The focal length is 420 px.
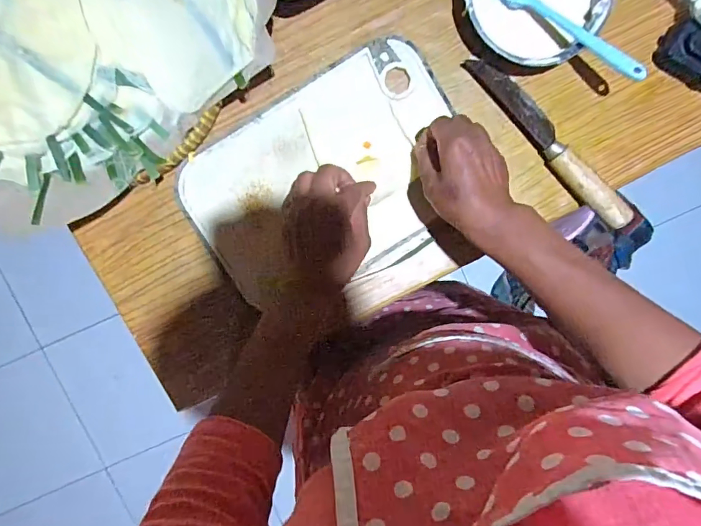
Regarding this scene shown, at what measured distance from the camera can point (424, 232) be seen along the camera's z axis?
1.533 ft

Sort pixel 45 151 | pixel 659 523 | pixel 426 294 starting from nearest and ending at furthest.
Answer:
1. pixel 659 523
2. pixel 45 151
3. pixel 426 294

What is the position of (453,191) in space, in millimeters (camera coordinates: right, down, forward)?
(91, -63, 378)

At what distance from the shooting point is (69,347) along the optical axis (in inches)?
50.11

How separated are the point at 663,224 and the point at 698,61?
1.251 m

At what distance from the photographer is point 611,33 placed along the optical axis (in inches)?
18.56

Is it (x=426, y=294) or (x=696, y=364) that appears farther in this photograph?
(x=426, y=294)

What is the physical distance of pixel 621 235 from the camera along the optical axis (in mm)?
1245

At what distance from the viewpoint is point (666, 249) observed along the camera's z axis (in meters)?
1.492

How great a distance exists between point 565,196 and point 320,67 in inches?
11.81

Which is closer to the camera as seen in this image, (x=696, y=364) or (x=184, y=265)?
(x=696, y=364)

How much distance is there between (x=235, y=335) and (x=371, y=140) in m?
0.255

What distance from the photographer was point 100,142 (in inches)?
16.57

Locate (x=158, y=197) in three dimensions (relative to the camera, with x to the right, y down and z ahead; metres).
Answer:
(-0.204, -0.069, 0.444)

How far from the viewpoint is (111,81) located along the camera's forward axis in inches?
16.19

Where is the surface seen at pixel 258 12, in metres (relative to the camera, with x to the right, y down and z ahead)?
(-0.085, -0.228, 0.384)

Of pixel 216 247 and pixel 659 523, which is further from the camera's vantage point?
pixel 216 247

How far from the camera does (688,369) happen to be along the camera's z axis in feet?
0.939

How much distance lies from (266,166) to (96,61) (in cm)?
18.7

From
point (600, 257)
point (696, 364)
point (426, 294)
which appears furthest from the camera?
point (600, 257)

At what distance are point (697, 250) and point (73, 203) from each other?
172.6cm

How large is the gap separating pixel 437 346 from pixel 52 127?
0.416 m

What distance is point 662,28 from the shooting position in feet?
1.500
